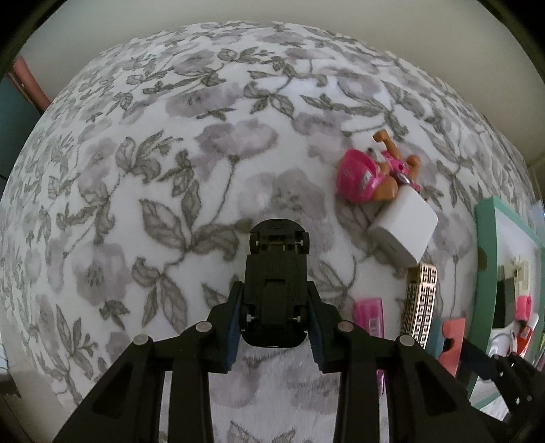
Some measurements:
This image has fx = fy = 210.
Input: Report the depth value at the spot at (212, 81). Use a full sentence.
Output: In camera coordinates, the spot at (212, 81) has a depth of 17.8 centimetres.
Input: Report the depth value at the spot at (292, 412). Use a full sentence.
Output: In camera coordinates, the spot at (292, 412) has a depth of 10.6 centimetres.
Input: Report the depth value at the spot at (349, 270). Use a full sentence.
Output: In camera coordinates, the spot at (349, 270) has a depth of 13.2 centimetres.
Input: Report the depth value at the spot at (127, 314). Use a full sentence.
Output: In camera coordinates, the spot at (127, 314) has a depth of 12.0 centimetres.
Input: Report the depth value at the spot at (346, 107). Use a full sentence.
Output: In camera coordinates, the spot at (346, 107) has a depth of 16.7 centimetres.
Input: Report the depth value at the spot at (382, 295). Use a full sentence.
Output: In camera coordinates, the spot at (382, 295) has a depth of 12.7 centimetres.
